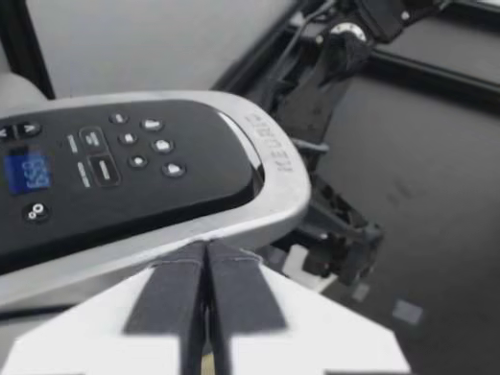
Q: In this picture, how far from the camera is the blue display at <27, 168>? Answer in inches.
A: 10.0 in.
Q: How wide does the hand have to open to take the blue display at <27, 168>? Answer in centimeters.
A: 1.7 cm.
